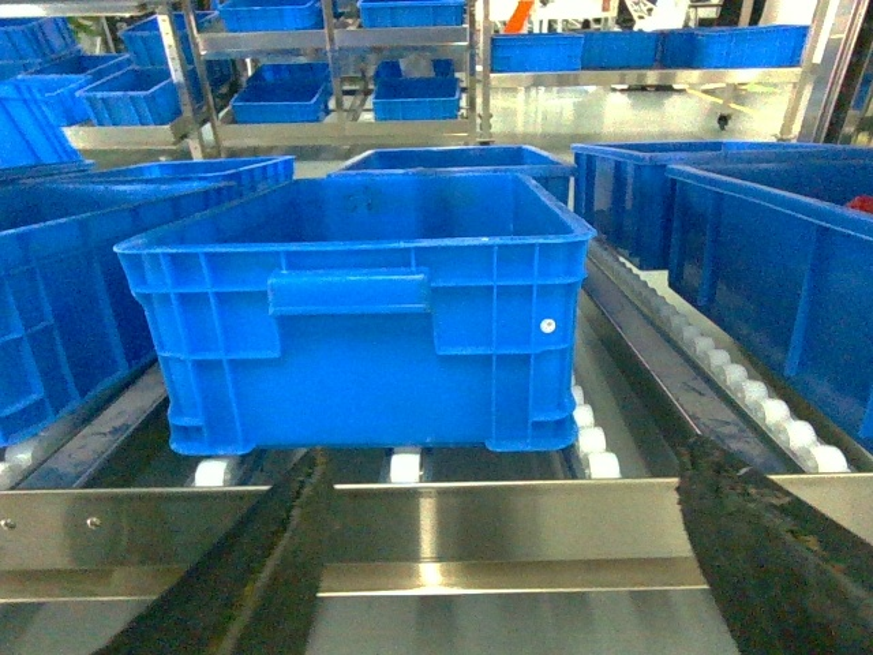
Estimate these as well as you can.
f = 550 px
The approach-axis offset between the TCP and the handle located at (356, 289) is 23.9 cm.
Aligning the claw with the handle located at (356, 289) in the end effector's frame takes 6.9 cm left and 7.7 cm down.
